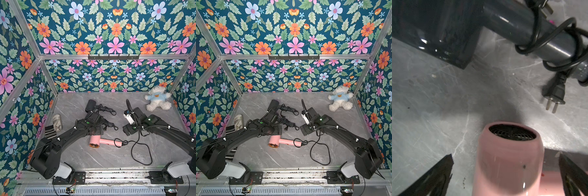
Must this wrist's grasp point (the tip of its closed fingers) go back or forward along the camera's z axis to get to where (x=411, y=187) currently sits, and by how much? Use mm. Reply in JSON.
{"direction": "back", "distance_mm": 23}

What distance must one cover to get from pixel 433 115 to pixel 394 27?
99 millimetres

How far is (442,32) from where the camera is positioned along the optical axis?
3.90 inches

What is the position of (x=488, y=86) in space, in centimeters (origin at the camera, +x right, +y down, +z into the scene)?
(-0.1, -1.5, 15.5)

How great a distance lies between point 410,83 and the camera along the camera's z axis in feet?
0.535

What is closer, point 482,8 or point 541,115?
point 482,8

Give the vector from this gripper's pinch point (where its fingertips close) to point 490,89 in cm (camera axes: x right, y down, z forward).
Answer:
(-1.5, -6.3, 6.1)

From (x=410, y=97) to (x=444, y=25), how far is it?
0.109 m

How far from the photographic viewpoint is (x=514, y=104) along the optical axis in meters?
0.154

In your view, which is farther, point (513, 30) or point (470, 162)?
point (470, 162)

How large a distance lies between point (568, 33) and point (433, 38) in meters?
0.128

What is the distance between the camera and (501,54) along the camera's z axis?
0.149 metres

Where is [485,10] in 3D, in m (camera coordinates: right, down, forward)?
(-0.003, -0.077, 0.105)

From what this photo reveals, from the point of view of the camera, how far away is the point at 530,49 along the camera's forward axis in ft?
0.358

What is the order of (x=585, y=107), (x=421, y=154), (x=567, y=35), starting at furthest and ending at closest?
(x=421, y=154) → (x=585, y=107) → (x=567, y=35)

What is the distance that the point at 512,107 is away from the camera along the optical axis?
0.154 metres

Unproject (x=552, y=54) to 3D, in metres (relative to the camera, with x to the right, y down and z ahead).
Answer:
(0.067, -0.044, 0.108)

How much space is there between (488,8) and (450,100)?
11.2cm

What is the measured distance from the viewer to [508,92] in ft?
0.502

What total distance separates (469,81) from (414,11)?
81mm

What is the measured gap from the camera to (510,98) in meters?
0.153

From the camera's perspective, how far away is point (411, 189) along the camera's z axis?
0.228 feet

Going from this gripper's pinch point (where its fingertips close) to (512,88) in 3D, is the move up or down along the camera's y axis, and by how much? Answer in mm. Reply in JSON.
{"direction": "up", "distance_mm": 64}

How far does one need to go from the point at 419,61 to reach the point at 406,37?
0.219 ft

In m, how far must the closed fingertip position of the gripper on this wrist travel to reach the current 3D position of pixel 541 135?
0.086

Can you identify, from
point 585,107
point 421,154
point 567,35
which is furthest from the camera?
point 421,154

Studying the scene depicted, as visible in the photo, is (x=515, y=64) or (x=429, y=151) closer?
(x=515, y=64)
